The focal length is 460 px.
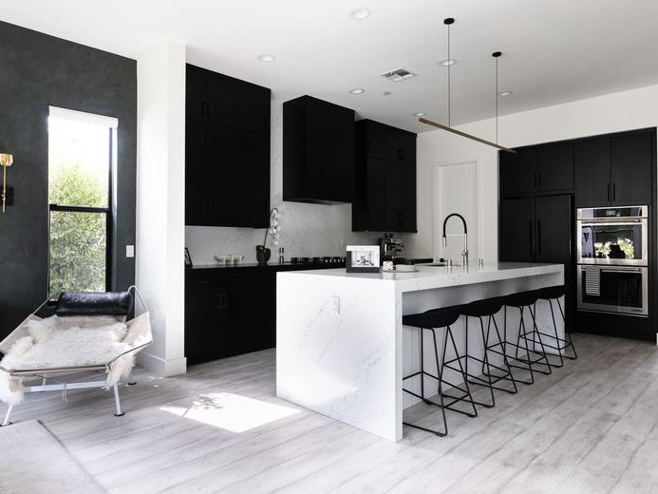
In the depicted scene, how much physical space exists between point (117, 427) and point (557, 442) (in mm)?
2697

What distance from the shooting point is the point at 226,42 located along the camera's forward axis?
4152mm

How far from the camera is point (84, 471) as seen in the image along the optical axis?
239 centimetres

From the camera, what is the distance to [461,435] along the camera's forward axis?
2.77m

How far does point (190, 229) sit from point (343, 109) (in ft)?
8.39

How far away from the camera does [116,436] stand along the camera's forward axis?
2.82m

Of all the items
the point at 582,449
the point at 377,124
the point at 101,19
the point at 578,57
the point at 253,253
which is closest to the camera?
the point at 582,449

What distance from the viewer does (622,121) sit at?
543cm

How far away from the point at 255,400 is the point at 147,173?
2.39 metres

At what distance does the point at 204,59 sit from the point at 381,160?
3.16 meters

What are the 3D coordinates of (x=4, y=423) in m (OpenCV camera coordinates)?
(-2.07, 1.13, 3.00)

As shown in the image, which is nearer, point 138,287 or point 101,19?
point 101,19

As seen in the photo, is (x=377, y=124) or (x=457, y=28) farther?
(x=377, y=124)

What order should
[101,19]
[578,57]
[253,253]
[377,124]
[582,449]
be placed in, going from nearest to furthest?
1. [582,449]
2. [101,19]
3. [578,57]
4. [253,253]
5. [377,124]

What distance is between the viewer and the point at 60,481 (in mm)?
2294

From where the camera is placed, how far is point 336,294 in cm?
302

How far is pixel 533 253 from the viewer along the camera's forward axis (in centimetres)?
625

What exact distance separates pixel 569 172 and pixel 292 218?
11.9 feet

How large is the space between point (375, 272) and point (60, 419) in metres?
2.32

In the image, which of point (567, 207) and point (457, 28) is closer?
point (457, 28)

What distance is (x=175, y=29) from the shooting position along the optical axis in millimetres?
3935

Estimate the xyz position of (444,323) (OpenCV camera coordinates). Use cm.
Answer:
(76, 50, 301)

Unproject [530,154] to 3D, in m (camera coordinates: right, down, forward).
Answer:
(2.75, -1.27, 6.26)
